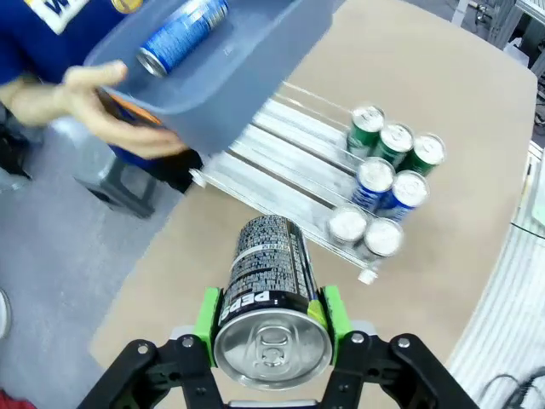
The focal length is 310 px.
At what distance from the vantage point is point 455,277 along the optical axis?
1.588 ft

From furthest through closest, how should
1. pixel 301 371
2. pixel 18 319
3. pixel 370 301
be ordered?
1. pixel 18 319
2. pixel 370 301
3. pixel 301 371

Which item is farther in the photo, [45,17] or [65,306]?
[65,306]

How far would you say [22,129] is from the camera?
1586mm

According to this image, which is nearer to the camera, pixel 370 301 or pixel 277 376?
pixel 277 376

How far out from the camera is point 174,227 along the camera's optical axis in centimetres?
57.4

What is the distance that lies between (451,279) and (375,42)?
56.9 cm

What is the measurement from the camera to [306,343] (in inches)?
4.54

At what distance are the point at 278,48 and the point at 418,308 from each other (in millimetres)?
464

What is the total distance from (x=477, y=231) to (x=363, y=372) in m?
0.553

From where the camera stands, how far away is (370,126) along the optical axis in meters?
0.434

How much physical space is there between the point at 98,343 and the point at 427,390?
64.7cm

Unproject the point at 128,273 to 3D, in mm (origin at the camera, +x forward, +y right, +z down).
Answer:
(1467, -763, 348)

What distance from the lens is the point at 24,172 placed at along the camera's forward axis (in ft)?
5.372

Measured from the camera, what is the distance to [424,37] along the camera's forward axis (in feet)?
2.112

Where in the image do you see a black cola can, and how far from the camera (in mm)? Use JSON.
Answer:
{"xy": [267, 256], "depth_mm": 145}

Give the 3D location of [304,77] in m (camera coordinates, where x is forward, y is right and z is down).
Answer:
(0.642, 0.070, -0.289)

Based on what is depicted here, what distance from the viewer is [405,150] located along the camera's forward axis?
0.416 m
